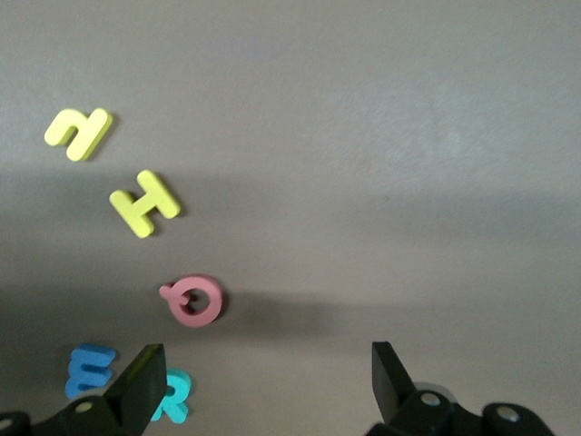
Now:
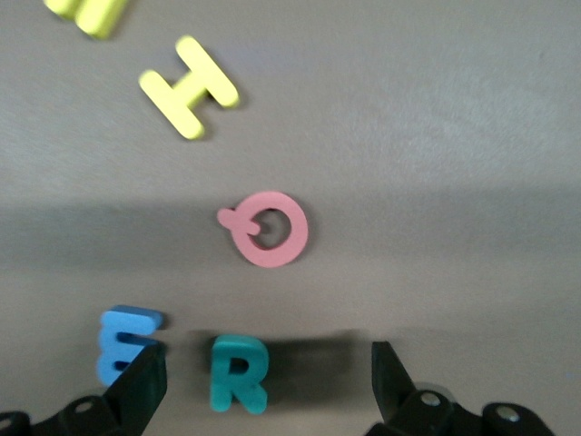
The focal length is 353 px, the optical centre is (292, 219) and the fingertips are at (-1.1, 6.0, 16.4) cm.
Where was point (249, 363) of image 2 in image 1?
[175, 389]
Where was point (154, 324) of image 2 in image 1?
[109, 359]
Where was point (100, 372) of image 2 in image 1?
[69, 392]
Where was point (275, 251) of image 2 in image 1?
[199, 316]
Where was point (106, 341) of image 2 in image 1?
[73, 369]
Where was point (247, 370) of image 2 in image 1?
[174, 393]
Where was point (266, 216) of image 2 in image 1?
[194, 291]
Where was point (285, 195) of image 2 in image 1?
[207, 280]
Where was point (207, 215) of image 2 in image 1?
[151, 289]
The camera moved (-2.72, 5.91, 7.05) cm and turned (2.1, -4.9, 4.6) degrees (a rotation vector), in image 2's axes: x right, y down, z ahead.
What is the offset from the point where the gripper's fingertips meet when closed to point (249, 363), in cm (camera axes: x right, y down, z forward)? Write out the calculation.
In image 1: (175, 389)
Lens distortion: small
Corrected for the turn = (175, 389) rotated by (-2.1, 4.9, -4.6) degrees = (220, 409)
Disparity in y = 409 − 363 = 46 px
Pixels from centre = 409 − 219 = 190 px
Depth = (focal length × move down − pixels from centre × move ahead) / disparity = (353 × 5.91 − 190 × 7.05) / 46 = (2086.23 − 1339.5) / 46 = 746.73 / 46 = 16.2 cm
Right of the camera = (x − centre x) × depth / focal length = (249 − 292) × 16.2 / 353 = -2.0 cm
Down from the camera = (y − centre y) × depth / focal length = (363 − 219) × 16.2 / 353 = 6.6 cm
Offset = (right, down, depth) − fingertips = (-2.0, 6.6, 16.2) − (-1.1, 6.0, 16.4) = (-0.9, 0.6, -0.2) cm
Between the fingers? yes
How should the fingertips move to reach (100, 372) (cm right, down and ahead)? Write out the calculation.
In image 1: (69, 392)
Lens distortion: small
Corrected for the turn = (69, 392) rotated by (-2.1, 4.9, -4.6) degrees = (120, 416)
Disparity in y = 416 − 372 = 44 px
Pixels from centre = 416 − 219 = 197 px
Depth = (focal length × move down − pixels from centre × move ahead) / disparity = (353 × 5.91 − 197 × 7.05) / 44 = (2086.23 − 1388.85) / 44 = 697.38 / 44 = 15.8 cm
Right of the camera ≈ -8.7 cm
Down from the camera ≈ 7.0 cm
Offset = (right, down, depth) − fingertips = (-8.7, 7.0, 15.8) − (-1.1, 6.0, 16.4) = (-7.6, 1.0, -0.6) cm
Between the fingers? no
